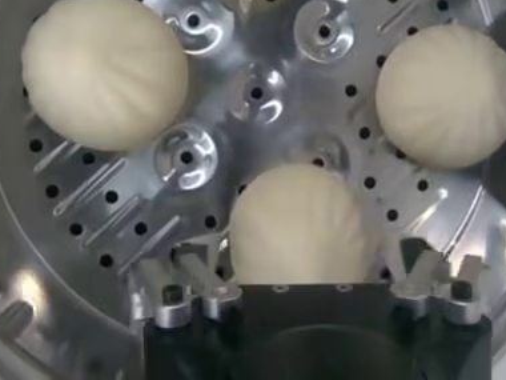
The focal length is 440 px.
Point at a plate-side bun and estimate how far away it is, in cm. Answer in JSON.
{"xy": [298, 230], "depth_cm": 21.3}
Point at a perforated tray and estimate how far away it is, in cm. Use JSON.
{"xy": [253, 96], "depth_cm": 23.5}
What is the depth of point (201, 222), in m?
0.23
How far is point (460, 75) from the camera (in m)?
0.21
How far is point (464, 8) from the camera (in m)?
0.23
